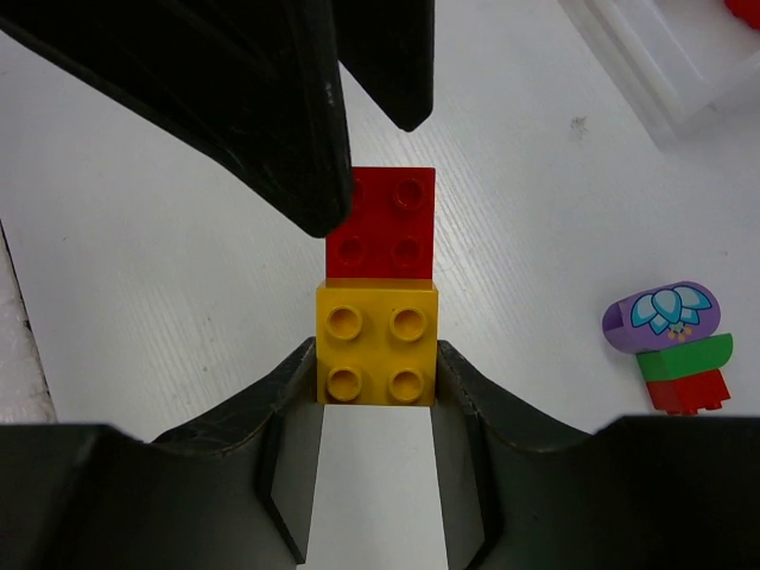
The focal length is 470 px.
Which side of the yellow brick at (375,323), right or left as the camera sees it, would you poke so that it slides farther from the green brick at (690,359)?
right
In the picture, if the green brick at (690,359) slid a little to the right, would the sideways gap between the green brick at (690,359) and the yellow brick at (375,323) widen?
yes
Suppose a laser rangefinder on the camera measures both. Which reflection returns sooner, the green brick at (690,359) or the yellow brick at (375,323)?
the yellow brick
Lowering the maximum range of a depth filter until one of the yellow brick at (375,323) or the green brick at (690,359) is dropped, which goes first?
the green brick
